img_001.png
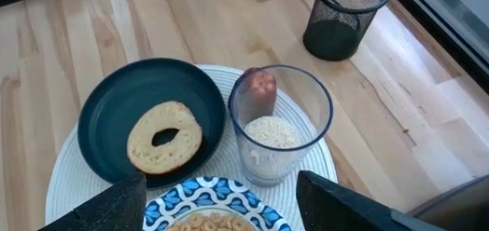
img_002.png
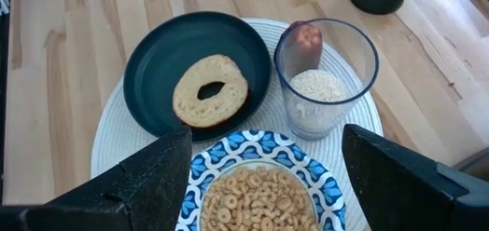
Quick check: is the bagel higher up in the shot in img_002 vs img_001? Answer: yes
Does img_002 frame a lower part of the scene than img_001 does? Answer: yes
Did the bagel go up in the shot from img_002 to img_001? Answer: no
